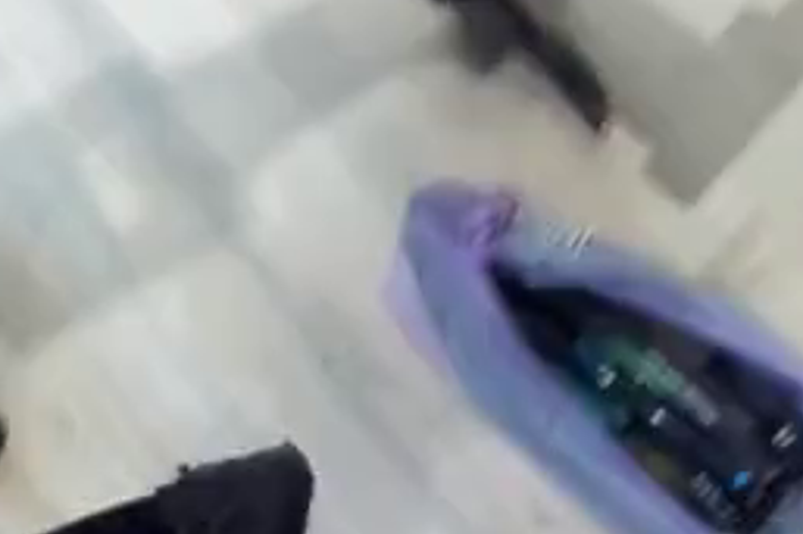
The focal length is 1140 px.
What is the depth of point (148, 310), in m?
0.53
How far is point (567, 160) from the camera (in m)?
0.54
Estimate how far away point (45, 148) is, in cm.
54.7
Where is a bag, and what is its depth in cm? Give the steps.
Pixel: (623, 395)
Edge pixels: (548, 477), (662, 269)
Apparent span = √((662 − 548)² + (477 − 269)²) = 237 px
Real span ≈ 10.4 cm
Depth = focal length × real span ÷ apparent span = 1140 × 10.4 ÷ 237 = 50.0 cm
